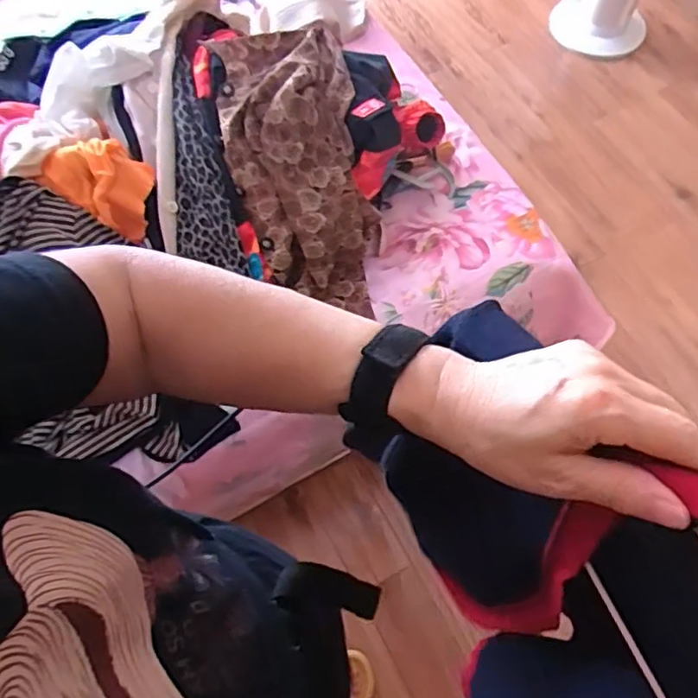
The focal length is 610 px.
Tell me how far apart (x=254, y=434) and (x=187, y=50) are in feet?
2.00

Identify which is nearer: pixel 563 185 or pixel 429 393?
pixel 429 393

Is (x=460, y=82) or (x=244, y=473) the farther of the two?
(x=460, y=82)

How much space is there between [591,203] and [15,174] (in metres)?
1.38

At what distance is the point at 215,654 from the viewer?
0.33 m

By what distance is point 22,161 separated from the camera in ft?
2.68

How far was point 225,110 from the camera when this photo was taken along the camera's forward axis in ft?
2.84

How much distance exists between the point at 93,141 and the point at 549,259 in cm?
70.7

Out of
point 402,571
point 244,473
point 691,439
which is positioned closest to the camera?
point 691,439

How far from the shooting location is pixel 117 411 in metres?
0.80

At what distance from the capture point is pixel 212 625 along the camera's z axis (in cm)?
34.1

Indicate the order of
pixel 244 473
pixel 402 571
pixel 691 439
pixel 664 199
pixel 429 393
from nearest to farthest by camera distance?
pixel 691 439
pixel 429 393
pixel 244 473
pixel 402 571
pixel 664 199

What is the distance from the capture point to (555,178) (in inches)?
65.51

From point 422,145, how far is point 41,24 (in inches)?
31.86

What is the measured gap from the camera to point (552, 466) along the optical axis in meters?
0.27

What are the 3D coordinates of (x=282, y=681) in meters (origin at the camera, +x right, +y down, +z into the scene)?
(-0.040, 0.203, 0.372)

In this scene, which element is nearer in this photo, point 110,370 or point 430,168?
point 110,370

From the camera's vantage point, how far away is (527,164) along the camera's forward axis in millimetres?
1676

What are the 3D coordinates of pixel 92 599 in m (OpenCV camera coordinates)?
(-0.112, 0.110, 0.266)

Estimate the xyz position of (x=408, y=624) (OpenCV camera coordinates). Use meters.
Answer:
(0.119, 0.553, 1.221)

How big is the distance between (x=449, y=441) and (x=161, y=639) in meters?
0.17

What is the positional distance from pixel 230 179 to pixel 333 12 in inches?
19.77

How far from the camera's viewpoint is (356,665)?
1.16m
